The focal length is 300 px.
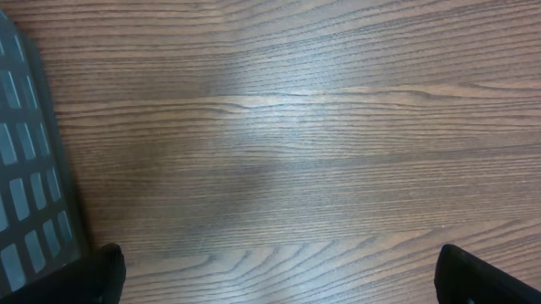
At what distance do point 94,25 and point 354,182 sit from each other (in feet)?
0.96

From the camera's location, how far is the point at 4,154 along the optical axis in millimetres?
186

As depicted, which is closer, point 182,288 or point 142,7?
point 142,7

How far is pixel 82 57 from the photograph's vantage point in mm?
273

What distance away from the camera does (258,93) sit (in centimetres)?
29.5

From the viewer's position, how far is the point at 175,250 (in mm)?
304

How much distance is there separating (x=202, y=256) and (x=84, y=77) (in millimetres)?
207

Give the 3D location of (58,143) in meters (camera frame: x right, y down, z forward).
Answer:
(-0.193, -0.007, 0.272)

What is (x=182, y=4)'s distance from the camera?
0.28 meters

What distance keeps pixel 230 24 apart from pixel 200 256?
23.5cm

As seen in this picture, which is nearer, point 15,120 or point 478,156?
point 15,120

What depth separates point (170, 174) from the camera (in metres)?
0.29

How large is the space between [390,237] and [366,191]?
0.206 feet

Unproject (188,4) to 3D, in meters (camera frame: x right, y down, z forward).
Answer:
(-0.076, -0.138, 0.279)

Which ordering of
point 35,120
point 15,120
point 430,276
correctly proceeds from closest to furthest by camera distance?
point 430,276, point 15,120, point 35,120

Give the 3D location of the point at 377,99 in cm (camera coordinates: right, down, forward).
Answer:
(11.3, -5.4, 30.9)

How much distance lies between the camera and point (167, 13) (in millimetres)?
277

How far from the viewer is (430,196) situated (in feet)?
1.08

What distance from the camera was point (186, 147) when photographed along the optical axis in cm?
29.3

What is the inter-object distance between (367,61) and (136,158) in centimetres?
25.1

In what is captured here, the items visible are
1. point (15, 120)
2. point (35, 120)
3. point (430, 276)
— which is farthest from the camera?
point (35, 120)

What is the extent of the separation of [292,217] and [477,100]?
0.24m
